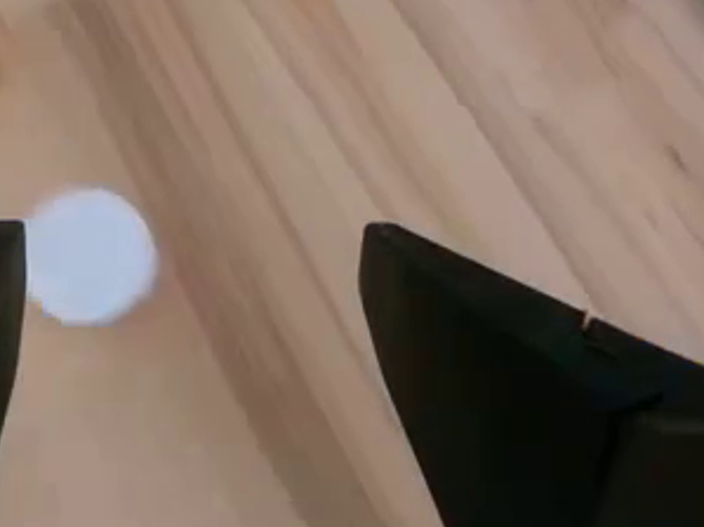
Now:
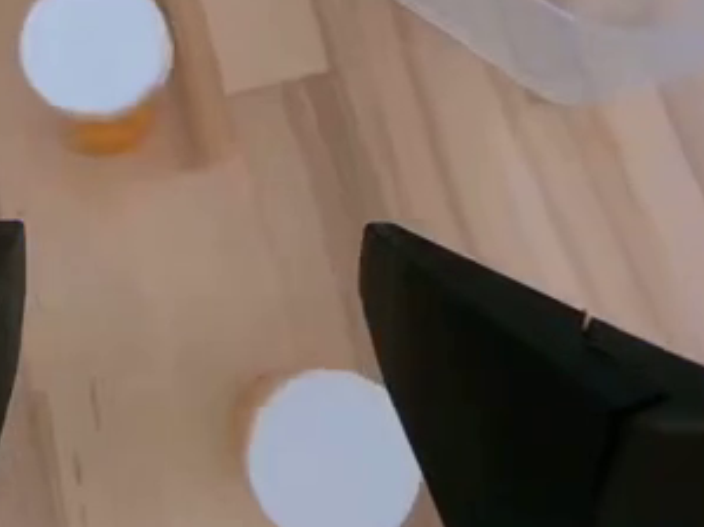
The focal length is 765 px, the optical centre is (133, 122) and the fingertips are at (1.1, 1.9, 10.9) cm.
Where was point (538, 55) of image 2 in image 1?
out of view
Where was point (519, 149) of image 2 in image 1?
[254, 21]
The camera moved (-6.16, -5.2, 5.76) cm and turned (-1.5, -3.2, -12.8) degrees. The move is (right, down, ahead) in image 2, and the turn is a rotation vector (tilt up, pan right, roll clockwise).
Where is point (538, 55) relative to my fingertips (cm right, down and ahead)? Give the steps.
Match in image 1: out of view, so can't triangulate
Depth ≈ 28.6 cm
Right of the camera ≈ 15.3 cm
Down from the camera ≈ -2.5 cm
Offset = (right, down, depth) − fingertips = (15.3, -2.5, 28.6) − (1.1, 1.9, 10.9) = (14.2, -4.4, 17.7) cm
If I closed now, would that point be between the fingertips? no
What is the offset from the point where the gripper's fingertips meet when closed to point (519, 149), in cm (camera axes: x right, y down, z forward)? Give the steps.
Match in image 1: (254, 21)
Lens distortion: small
Corrected for the turn = (254, 21) rotated by (1.5, 3.2, 12.8) degrees = (320, 34)
Parallax in x = 320 − 519 = -199 px
Pixels from centre = 320 − 133 = 187 px
Depth = (focal length × move right − pixels from centre × move ahead) / parallax = (765 × (-6.16) − 187 × 5.76) / (-199) = (-4712.4 − 1077.12) / (-199) = -5789.52 / (-199) = 29.1 cm
Right of the camera = (x − centre x) × depth / focal length = (519 − 133) × 29.1 / 765 = 14.7 cm
Down from the camera = (y − centre y) × depth / focal length = (149 − 122) × 29.1 / 765 = 1.0 cm
Offset = (right, down, depth) − fingertips = (14.7, 1.0, 29.1) − (1.1, 1.9, 10.9) = (13.6, -0.9, 18.2) cm
If I closed now, would that point be between the fingertips? no
